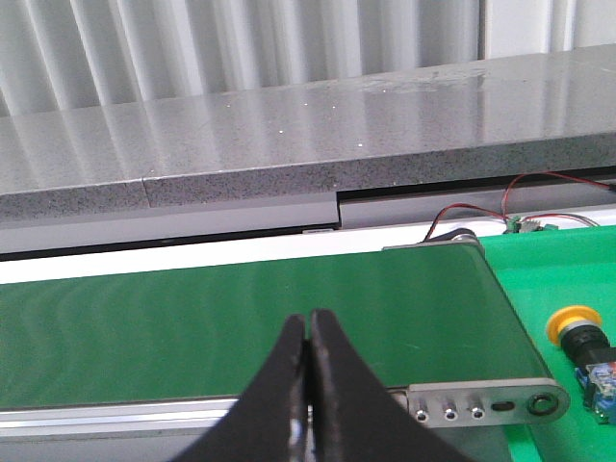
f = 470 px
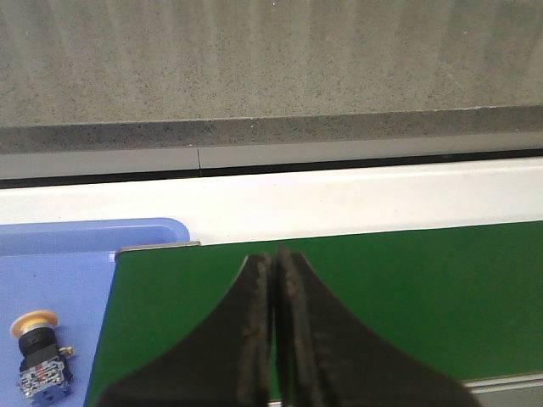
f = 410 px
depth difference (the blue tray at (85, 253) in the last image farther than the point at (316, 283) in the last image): 36.9 cm.
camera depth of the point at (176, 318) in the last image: 34.0 cm.
